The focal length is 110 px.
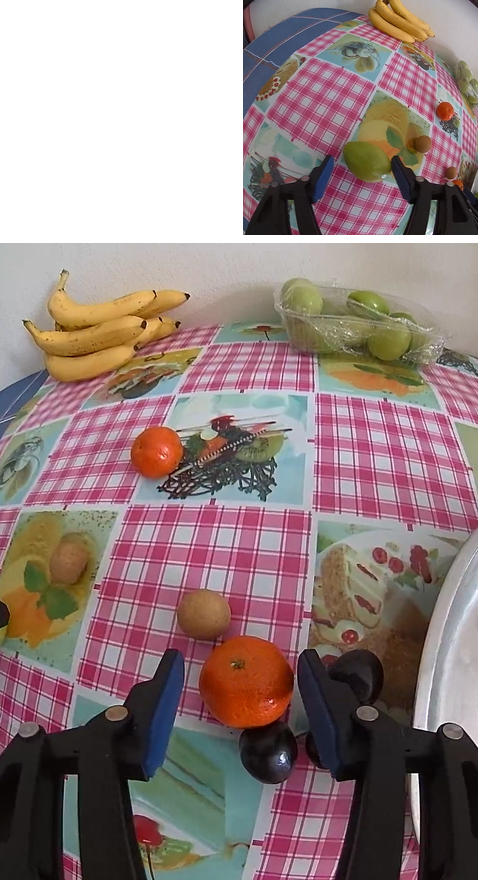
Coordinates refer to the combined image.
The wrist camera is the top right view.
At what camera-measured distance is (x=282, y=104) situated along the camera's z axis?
0.129 meters

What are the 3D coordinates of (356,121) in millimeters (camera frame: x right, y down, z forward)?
(-5, 6, 144)

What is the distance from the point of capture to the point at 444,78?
241 millimetres

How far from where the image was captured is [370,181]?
0.099 m

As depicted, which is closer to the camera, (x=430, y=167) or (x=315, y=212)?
(x=315, y=212)

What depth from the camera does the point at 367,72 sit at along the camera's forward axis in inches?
6.94

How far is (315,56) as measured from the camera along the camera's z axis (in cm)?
16.8

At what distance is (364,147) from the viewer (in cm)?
10.4

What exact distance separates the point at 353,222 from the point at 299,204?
0.340 feet

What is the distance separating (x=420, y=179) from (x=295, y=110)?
159 mm

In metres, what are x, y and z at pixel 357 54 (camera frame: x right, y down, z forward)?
(-0.007, -0.122, 0.189)

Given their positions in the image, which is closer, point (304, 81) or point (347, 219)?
point (347, 219)

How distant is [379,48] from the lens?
20.9 cm

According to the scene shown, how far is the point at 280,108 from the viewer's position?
127 mm

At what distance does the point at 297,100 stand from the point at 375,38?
0.764ft

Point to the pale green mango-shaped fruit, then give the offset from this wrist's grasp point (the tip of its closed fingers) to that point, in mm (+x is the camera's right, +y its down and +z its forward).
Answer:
(367,162), offset (6, -5, -31)

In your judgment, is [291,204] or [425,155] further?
[425,155]

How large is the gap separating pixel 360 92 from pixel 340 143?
0.255 feet
